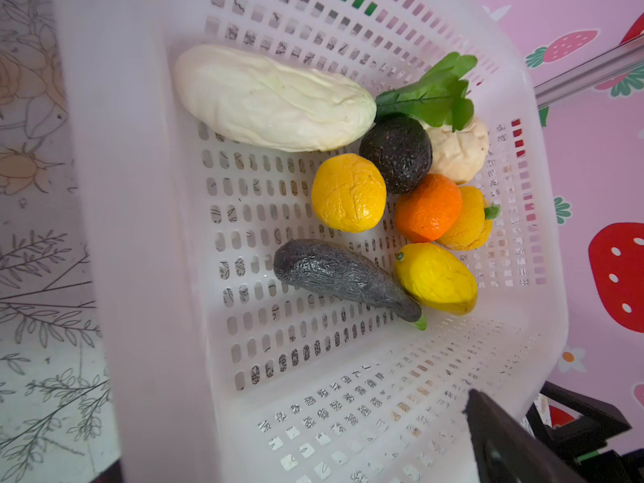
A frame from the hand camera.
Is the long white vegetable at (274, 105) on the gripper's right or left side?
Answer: Left
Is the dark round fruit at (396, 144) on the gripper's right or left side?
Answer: Right
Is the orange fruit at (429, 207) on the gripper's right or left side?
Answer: Right
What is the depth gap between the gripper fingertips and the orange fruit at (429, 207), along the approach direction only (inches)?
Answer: 6.1 in
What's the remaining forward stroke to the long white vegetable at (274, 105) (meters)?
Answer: 0.108 m
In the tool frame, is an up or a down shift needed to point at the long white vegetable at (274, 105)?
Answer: Up
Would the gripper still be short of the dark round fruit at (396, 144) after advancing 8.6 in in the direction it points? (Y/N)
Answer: N
